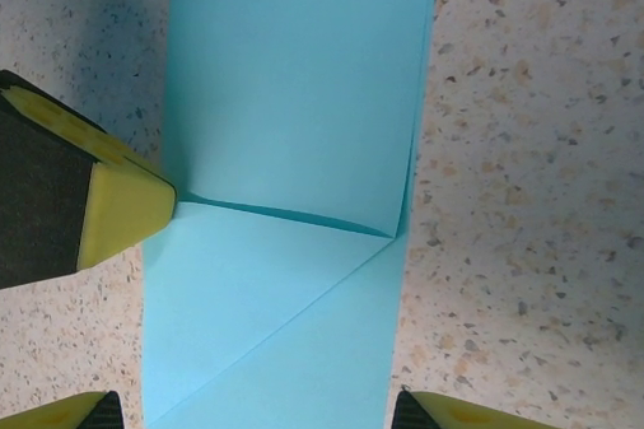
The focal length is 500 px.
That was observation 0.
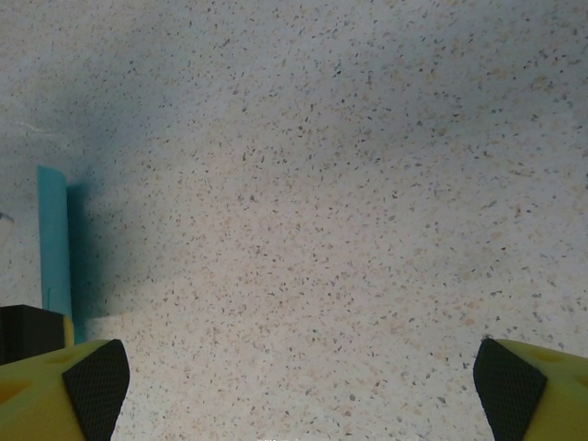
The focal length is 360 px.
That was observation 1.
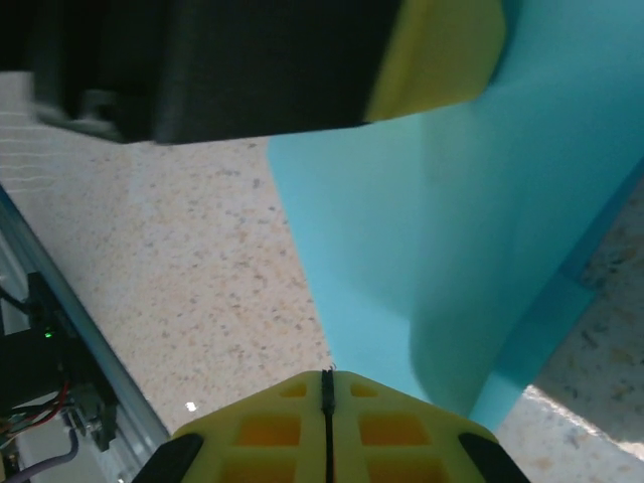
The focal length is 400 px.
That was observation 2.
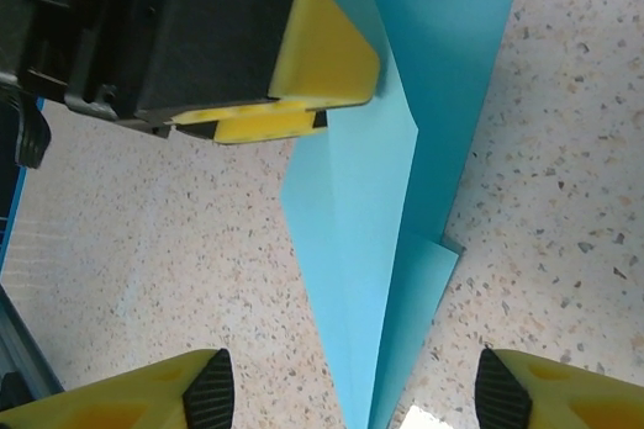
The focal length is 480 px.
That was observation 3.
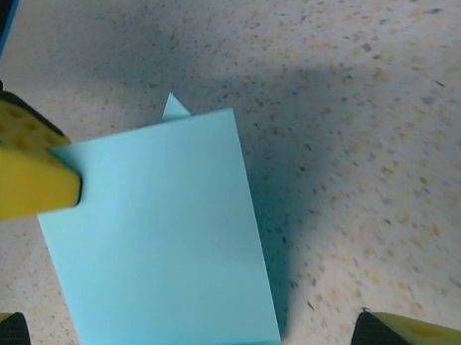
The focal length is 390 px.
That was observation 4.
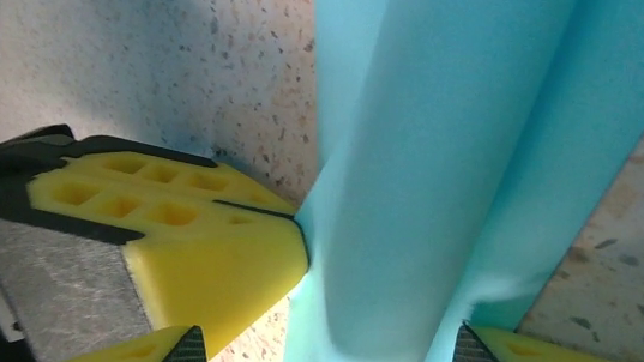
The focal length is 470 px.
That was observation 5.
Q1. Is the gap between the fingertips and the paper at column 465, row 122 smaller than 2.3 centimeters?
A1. nope

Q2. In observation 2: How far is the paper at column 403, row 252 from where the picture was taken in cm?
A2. roughly 11.4 centimeters

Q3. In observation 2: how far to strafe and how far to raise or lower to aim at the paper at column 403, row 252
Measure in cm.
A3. right 2.1 centimeters and up 2.0 centimeters

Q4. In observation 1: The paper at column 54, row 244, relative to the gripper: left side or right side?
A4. left

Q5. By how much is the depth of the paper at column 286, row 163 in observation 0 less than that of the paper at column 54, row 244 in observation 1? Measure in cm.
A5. 14.2 centimeters

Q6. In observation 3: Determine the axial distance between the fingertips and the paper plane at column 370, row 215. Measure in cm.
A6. roughly 7.8 centimeters

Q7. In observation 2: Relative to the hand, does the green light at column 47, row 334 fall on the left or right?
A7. left

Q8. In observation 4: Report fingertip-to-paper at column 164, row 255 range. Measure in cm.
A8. roughly 7.2 centimeters

